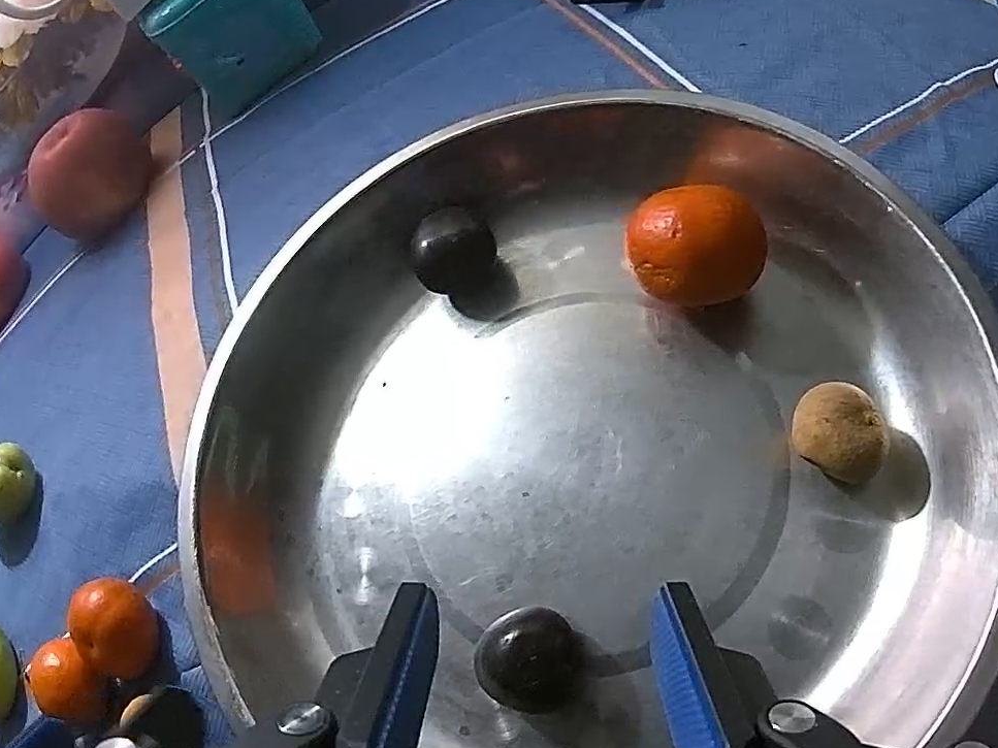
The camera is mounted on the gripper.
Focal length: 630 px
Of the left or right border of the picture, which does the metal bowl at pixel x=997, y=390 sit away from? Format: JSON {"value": "left"}
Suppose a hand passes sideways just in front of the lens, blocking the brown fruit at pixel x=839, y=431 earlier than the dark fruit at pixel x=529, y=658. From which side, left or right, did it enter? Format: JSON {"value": "right"}
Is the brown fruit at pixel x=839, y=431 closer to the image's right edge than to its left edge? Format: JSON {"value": "yes"}
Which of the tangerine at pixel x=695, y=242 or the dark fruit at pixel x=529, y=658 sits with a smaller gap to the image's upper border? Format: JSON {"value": "the tangerine"}
